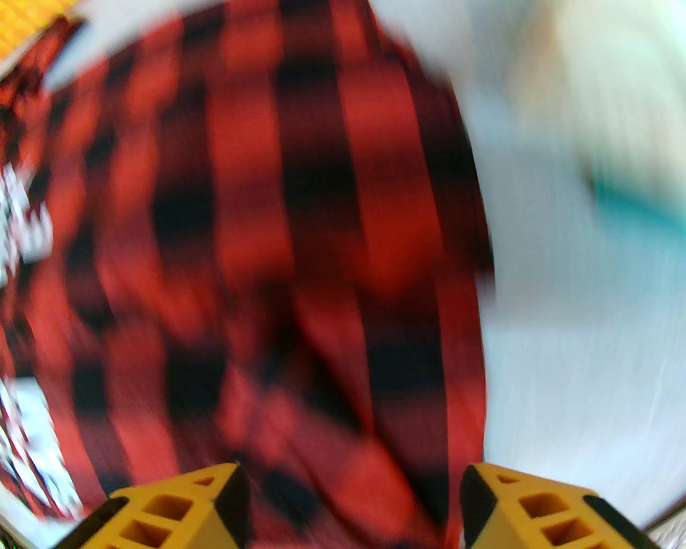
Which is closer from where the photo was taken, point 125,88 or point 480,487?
point 480,487

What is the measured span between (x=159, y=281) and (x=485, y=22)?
0.272 m

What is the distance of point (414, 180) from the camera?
179 millimetres

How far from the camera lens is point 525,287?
0.176 m

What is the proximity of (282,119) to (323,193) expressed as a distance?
52mm

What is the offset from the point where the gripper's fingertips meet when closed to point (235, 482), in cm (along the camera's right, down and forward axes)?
(-2.8, -0.1, -1.3)

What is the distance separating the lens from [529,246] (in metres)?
0.177

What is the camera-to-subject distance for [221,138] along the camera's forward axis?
7.30 inches

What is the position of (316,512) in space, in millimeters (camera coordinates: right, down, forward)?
(-13, 119, 165)

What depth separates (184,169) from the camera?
0.187m

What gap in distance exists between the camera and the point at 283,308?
0.175m

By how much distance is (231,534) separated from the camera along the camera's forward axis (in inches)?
2.78

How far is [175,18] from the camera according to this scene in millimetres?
196

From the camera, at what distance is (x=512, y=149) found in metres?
0.180

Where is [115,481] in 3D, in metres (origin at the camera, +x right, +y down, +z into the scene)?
(-0.153, 0.129, 0.178)

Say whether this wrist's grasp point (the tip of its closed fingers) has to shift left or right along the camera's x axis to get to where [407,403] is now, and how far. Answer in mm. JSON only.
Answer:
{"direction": "right", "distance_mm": 32}

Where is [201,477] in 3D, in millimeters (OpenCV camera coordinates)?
(-34, 46, 75)

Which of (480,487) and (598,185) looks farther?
(598,185)

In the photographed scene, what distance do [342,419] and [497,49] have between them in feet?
0.807

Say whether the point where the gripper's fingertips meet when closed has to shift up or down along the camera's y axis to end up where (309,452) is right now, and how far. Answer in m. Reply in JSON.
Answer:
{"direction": "down", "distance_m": 0.032}

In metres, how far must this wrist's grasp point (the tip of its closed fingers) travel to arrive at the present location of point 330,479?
0.089

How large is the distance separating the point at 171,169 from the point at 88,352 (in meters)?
0.126

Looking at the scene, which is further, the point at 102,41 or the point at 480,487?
the point at 102,41

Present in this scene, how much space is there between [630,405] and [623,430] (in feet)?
0.058

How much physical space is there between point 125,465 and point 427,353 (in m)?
0.201
